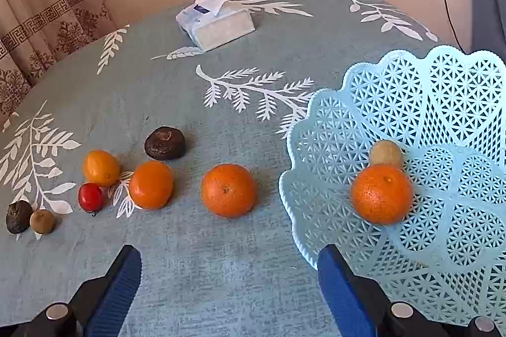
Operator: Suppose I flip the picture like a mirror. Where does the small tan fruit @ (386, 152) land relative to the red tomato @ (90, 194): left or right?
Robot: left
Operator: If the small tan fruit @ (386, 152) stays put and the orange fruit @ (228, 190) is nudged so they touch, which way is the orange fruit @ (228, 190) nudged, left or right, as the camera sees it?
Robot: right
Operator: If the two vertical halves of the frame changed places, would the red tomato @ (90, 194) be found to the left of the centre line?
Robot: no
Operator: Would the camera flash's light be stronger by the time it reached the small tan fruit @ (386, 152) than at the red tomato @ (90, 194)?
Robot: yes
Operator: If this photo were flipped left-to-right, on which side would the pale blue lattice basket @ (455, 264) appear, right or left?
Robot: left
